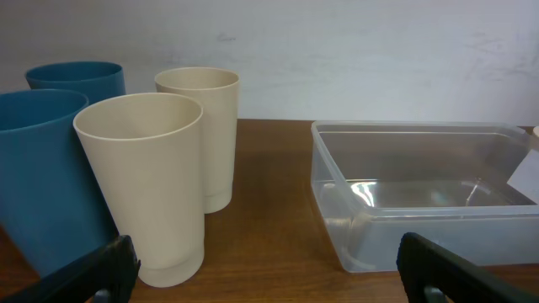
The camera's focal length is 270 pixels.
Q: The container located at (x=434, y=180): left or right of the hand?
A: Right.
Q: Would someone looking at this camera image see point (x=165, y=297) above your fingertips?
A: No.
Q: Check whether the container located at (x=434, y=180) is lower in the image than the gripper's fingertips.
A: No.
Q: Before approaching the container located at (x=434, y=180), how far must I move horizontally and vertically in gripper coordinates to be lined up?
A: Right: 27.2 cm / down: 16.7 cm.
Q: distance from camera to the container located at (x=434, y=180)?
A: 44.8 cm.
